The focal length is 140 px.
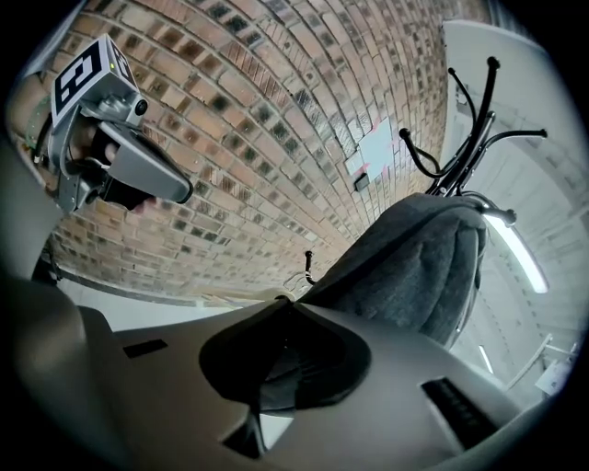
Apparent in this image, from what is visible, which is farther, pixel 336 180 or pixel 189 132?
pixel 336 180

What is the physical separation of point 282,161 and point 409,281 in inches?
18.97

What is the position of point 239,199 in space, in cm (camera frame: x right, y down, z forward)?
(-19.2, -12.8, 48.5)

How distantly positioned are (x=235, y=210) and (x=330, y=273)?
0.477 meters

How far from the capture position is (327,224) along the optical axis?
0.830 metres

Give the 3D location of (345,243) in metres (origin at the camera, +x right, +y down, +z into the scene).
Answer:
(0.461, 0.080, 1.144)

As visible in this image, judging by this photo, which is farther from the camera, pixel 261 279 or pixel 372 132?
pixel 261 279

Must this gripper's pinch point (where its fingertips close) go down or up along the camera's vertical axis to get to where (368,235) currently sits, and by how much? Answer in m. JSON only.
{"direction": "up", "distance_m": 0.051}

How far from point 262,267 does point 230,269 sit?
0.679ft

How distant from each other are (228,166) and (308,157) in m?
0.282

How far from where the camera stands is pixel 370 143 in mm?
515

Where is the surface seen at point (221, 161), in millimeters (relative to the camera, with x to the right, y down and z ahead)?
(-213, -220, 366)

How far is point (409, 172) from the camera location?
790 mm

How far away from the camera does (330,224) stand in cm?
84.8

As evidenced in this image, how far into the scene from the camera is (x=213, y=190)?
0.420 meters

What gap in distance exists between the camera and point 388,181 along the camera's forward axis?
30.35 inches

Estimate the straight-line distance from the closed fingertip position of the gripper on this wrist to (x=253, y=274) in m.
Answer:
0.864

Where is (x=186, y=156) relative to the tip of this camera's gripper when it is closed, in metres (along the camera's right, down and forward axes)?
(-0.294, -0.273, 0.203)

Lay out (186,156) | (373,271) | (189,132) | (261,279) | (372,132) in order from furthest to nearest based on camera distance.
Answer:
(261,279)
(372,132)
(186,156)
(189,132)
(373,271)

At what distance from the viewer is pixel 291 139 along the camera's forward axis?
1.315 feet

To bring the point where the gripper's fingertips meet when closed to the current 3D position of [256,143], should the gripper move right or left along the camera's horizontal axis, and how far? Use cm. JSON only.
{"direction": "left", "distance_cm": 10.1}

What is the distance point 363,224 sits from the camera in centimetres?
102.7

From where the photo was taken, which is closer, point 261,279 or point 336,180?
point 336,180

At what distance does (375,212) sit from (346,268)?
106.6 centimetres

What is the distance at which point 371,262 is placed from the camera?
9.6cm

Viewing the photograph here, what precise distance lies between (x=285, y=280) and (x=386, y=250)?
116.8cm

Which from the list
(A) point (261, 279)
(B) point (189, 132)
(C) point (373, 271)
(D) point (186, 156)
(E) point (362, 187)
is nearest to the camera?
(C) point (373, 271)
